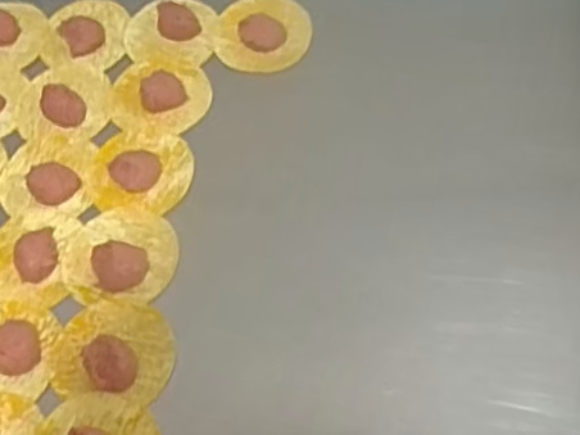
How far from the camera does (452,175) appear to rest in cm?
60.5

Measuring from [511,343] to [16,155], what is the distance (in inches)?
15.77

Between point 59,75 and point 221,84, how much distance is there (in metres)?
0.14

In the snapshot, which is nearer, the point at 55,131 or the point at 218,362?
the point at 218,362

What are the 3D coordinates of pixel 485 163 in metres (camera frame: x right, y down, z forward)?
(0.154, -0.042, 0.609)

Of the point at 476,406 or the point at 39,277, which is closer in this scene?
the point at 476,406

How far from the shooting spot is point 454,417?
19.46 inches

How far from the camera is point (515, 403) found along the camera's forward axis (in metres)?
0.50

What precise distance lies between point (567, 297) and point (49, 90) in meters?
0.42

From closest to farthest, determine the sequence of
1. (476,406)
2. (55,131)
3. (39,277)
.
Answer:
(476,406) → (39,277) → (55,131)

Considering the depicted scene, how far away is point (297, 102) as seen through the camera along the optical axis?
0.63m

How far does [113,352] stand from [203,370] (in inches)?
2.38

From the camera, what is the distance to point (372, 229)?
57.9 centimetres

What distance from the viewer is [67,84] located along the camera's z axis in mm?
645

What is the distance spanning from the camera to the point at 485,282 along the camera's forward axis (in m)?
0.55

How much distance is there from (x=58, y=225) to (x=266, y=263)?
159mm

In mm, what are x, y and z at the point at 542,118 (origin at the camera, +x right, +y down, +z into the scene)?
(203, -80, 624)

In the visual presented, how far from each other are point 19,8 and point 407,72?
0.34 m

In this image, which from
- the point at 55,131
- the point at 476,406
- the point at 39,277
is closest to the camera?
the point at 476,406

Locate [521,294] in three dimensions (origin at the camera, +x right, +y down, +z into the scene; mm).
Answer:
(163, 54, 545)

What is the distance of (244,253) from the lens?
57.2 cm

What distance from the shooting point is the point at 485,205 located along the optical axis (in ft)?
1.93
